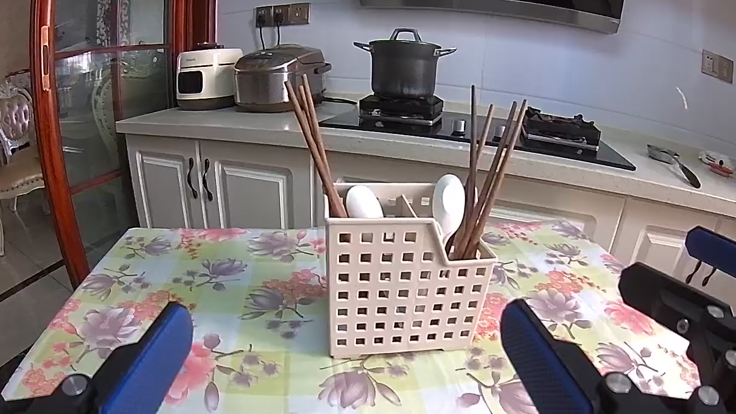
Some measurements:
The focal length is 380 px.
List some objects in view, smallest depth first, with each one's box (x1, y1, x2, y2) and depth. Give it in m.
- beige plastic utensil holder: [326, 183, 497, 358]; 0.304 m
- brown wooden chopstick: [285, 80, 348, 217]; 0.329 m
- white spoon: [432, 174, 465, 246]; 0.336 m
- white spoon: [345, 185, 384, 219]; 0.336 m
- brown wooden chopstick: [446, 103, 494, 259]; 0.347 m
- black gas stove: [320, 97, 636, 170]; 0.853 m
- black cooking pot: [354, 29, 455, 99]; 0.966 m
- black gas stove: [359, 94, 444, 127]; 0.975 m
- silver rice cooker: [234, 44, 331, 112]; 1.111 m
- white kitchen appliance: [175, 44, 243, 110]; 1.206 m

